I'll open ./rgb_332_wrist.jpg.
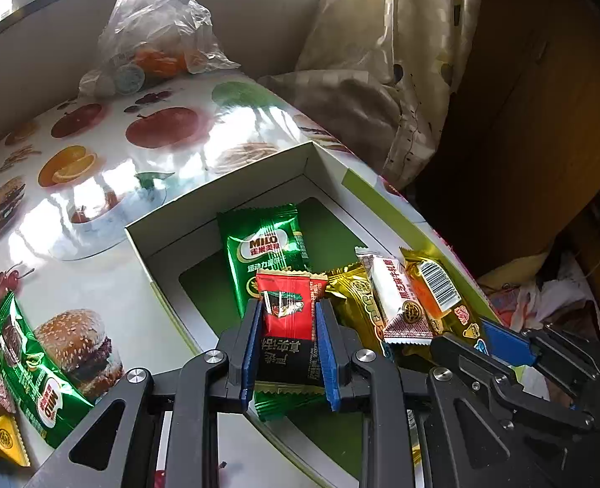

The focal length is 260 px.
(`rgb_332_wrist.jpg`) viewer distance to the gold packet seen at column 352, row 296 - 138 millimeters
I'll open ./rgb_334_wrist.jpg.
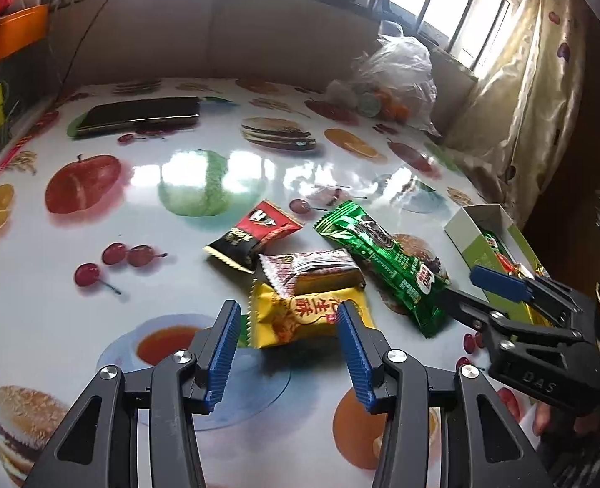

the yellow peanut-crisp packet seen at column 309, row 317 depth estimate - 135 millimeters
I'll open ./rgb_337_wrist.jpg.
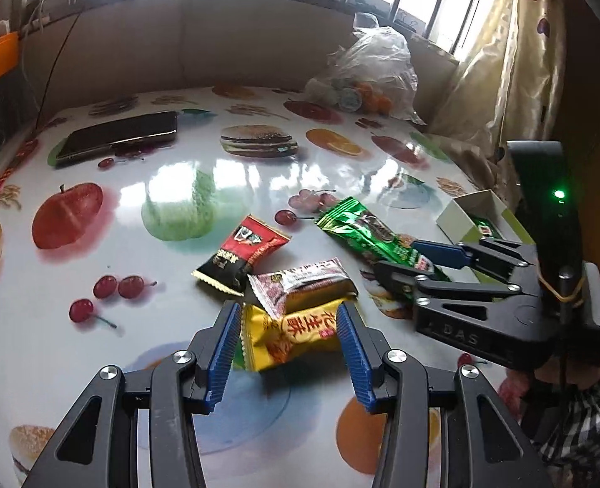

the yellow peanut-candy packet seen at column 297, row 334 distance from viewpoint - 132 millimeters
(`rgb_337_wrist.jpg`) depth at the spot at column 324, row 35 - 403 millimeters
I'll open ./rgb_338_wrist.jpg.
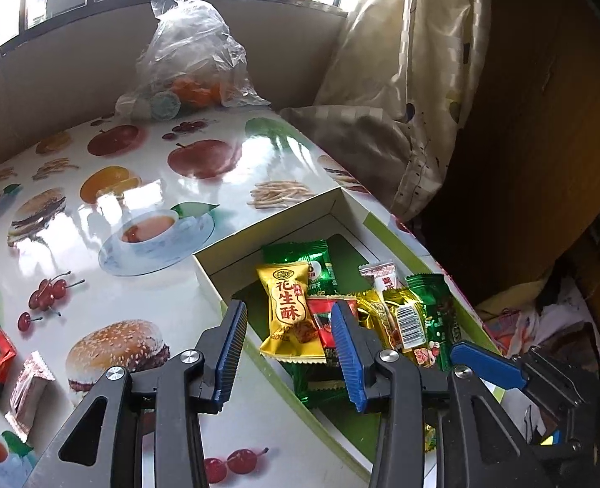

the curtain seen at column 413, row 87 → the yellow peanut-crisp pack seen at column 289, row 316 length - 528 millimeters
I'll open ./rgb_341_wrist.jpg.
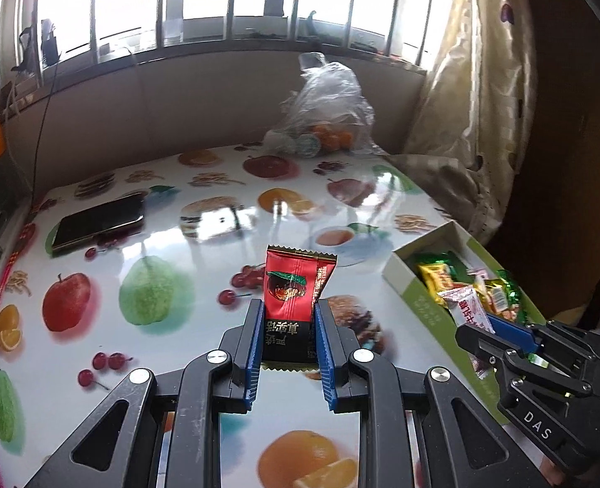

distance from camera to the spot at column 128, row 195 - 343 millimeters
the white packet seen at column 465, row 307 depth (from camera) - 150 millimeters
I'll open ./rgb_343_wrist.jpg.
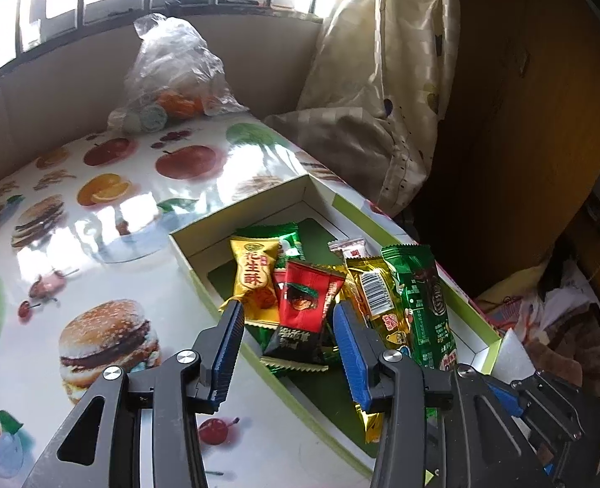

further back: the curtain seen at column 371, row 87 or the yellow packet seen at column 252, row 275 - The curtain
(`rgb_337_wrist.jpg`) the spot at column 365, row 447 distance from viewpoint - 112 millimeters
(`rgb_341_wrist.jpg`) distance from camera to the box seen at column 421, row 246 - 308 millimeters
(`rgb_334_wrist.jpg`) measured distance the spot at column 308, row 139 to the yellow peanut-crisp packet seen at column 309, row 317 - 237 millimeters
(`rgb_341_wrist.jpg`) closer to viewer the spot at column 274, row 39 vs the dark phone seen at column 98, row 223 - The dark phone seen at column 98, row 223
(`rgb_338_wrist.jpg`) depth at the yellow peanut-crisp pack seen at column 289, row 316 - 145 millimeters
